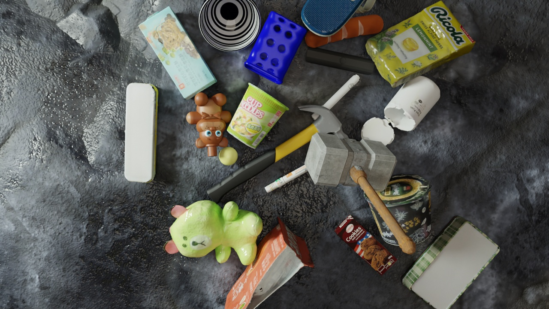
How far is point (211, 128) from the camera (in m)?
0.78
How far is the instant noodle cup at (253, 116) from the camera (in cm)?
80.4
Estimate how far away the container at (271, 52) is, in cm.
79.7
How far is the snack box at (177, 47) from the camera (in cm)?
80.6
